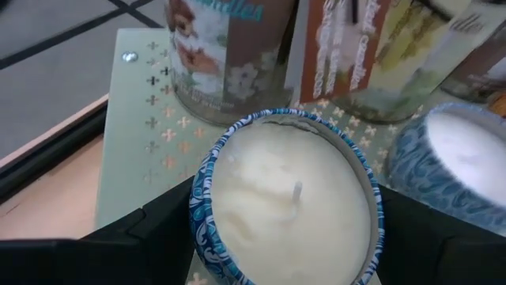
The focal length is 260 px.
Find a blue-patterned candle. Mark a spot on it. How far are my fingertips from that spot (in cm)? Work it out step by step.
Where the fingertips would meet: at (278, 190), depth: about 11.0 cm
Blue-patterned candle: at (287, 198), depth: about 8.8 cm
Forward = object depth - fingertip depth = 8.8 - 11.0 = -2.2 cm
Right of the fingertips: about 0.1 cm
Down from the fingertips: about -0.1 cm
Distance = sqrt(forward^2 + right^2 + down^2) = sqrt((-2.2)^2 + 0.1^2 + (-0.1)^2) = 2.2 cm
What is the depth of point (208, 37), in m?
0.102
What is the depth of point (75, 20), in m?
1.705
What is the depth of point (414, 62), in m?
0.114
